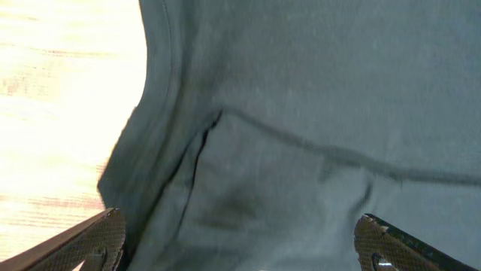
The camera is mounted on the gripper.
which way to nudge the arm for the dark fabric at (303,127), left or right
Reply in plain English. Should be right.
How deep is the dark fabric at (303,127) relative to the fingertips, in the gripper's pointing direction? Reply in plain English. Something like 125 millimeters.
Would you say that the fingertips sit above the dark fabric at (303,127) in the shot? No.
